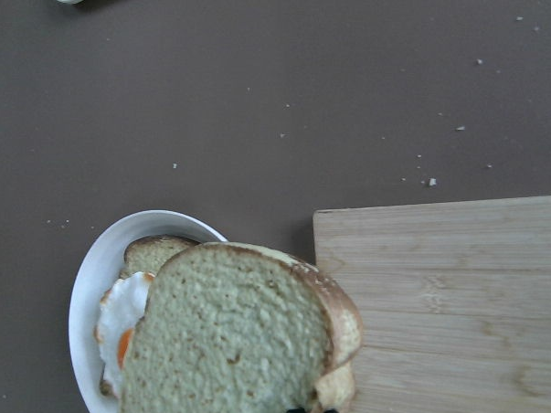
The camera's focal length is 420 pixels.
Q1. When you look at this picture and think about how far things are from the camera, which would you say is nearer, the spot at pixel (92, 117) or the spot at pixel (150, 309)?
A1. The spot at pixel (150, 309).

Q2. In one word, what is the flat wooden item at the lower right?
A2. board

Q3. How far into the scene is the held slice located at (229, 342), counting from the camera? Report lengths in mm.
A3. Approx. 157 mm.

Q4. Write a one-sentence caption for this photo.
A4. A slice of bread is held over a white bowl containing a fried egg and bread, next to a wooden board.

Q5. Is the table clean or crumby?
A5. scattered with crumbs

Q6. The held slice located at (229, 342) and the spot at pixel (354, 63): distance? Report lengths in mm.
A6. Approx. 213 mm.

